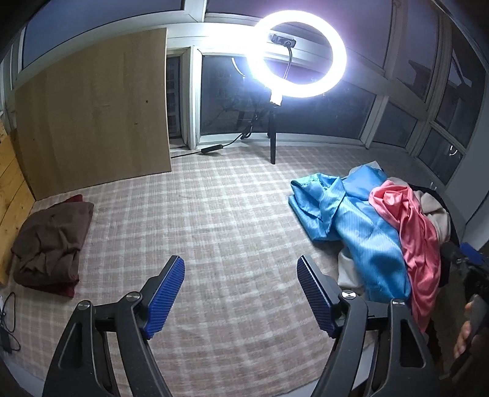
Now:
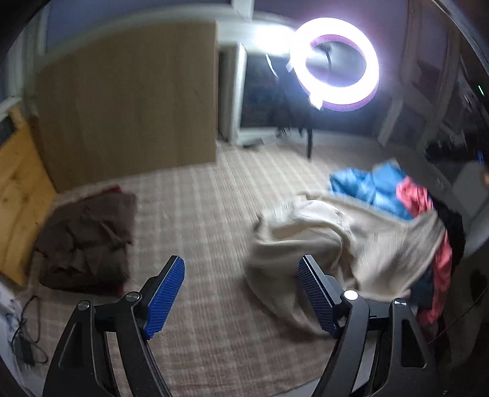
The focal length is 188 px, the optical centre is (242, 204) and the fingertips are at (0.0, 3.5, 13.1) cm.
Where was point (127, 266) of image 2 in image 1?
[77, 270]
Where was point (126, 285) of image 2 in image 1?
[76, 287]
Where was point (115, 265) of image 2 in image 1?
[64, 268]
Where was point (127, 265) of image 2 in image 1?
[78, 269]
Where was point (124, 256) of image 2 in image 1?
[72, 260]
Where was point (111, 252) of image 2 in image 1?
[62, 256]
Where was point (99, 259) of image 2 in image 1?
[54, 262]
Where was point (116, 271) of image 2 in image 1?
[65, 274]
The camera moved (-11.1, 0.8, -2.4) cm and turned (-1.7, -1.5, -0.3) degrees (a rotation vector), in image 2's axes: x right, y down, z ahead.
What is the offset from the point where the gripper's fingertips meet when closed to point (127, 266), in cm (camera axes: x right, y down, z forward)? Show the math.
In image 1: (77, 270)
Lens distortion: too large to triangulate
Estimated depth ≈ 27.0 cm
Right of the camera ≈ -20.1 cm
Down from the camera ≈ 10.9 cm
Offset = (right, down, depth) − fingertips = (-20.1, 10.9, 27.0) − (0.0, 3.5, 13.1) = (-20.1, 7.4, 13.9) cm
Between the fingers? no
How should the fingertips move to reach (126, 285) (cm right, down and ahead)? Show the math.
In image 1: (76, 287)
Lens distortion: too large to triangulate
Estimated depth ≈ 26.4 cm
Right of the camera ≈ -20.6 cm
Down from the camera ≈ 14.4 cm
Offset = (right, down, depth) − fingertips = (-20.6, 14.4, 26.4) − (0.0, 3.5, 13.1) = (-20.6, 10.9, 13.3) cm
Between the fingers? no
